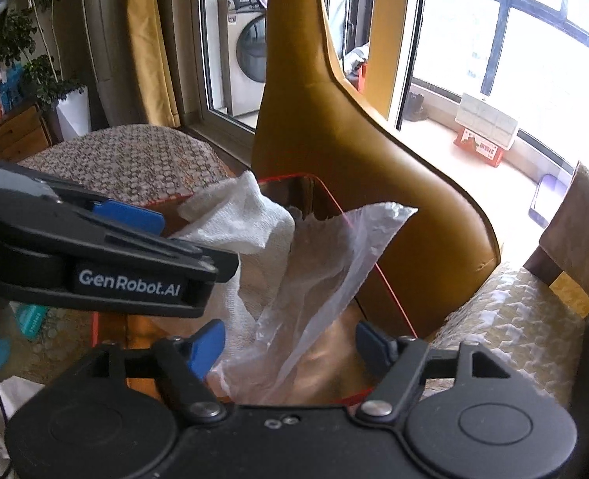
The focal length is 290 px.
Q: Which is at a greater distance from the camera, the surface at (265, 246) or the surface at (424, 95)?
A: The surface at (424, 95)
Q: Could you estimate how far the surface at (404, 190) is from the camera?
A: Around 444mm
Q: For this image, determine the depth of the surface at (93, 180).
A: Around 354mm
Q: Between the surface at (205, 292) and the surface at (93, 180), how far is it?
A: Around 373mm
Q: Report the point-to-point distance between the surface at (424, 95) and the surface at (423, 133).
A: Around 385mm
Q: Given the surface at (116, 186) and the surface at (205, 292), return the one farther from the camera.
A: The surface at (116, 186)
